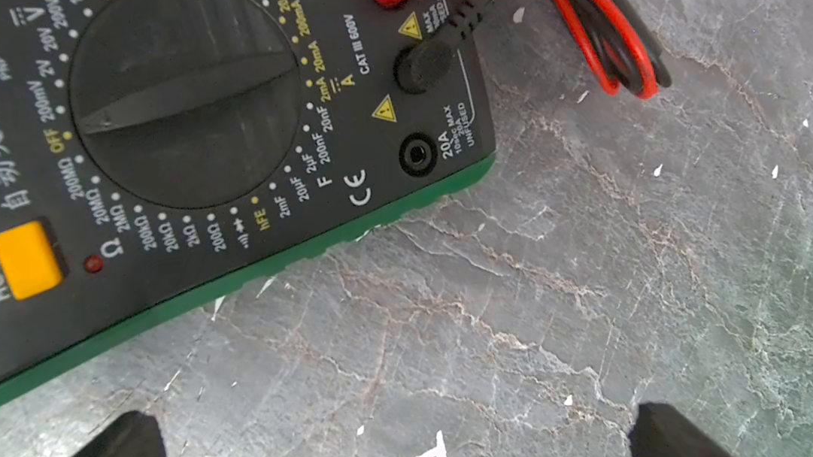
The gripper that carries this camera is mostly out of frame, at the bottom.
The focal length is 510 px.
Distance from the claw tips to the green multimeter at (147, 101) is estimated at 0.078 m.
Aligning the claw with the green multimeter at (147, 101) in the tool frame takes 0.050 m left and 0.052 m up.
